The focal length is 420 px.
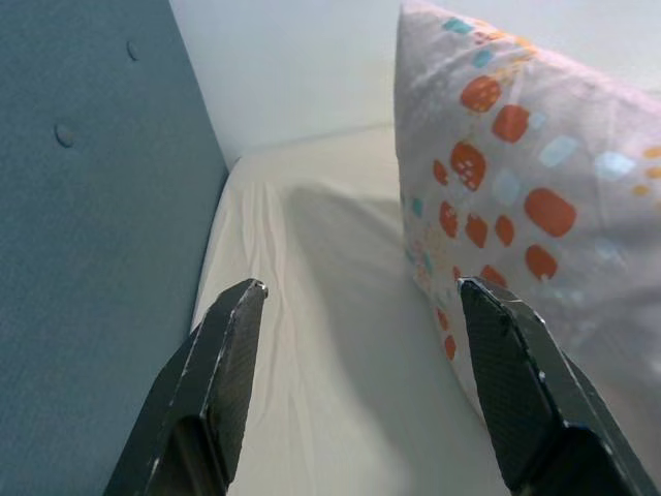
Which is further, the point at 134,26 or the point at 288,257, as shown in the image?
the point at 288,257

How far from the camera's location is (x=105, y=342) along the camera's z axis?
1.269ft

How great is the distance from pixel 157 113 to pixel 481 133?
1.448 ft

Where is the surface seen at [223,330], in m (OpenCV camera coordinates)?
(-0.021, 0.016, 0.081)

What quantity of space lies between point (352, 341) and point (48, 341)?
0.325 m

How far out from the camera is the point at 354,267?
0.634 metres

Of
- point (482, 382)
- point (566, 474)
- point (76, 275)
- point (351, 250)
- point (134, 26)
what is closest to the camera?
point (566, 474)

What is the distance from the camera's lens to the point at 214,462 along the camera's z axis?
0.074 metres

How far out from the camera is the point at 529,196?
0.260 meters

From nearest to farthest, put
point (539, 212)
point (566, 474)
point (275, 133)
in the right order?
point (566, 474), point (539, 212), point (275, 133)

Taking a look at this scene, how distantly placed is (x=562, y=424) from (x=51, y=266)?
36.8 centimetres

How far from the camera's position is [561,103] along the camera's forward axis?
25.7 cm

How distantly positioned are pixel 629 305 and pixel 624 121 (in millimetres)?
103

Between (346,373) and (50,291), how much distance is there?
311mm

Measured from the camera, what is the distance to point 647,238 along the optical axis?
208mm

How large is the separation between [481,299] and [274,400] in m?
0.418

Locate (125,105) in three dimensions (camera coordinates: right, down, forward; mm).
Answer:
(-233, -163, 476)

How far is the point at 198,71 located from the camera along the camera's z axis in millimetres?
794

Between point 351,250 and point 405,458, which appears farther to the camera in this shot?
point 351,250

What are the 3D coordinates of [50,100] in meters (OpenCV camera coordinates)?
(-0.236, -0.126, 0.353)

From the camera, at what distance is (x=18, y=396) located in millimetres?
286

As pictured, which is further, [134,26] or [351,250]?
[351,250]

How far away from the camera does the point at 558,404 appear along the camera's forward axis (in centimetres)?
6.7
